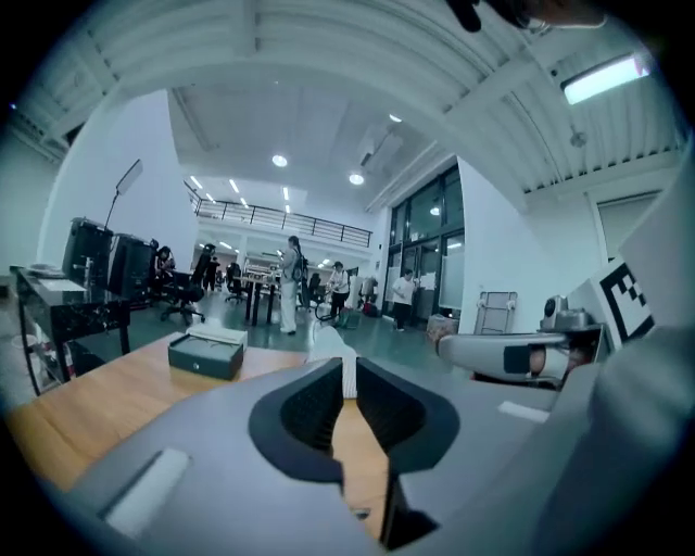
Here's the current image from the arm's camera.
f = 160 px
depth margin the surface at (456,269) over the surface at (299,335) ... 0.8 m
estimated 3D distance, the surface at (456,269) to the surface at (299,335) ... 3.6 m
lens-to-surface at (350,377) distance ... 0.5 m
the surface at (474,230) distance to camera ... 2.6 m
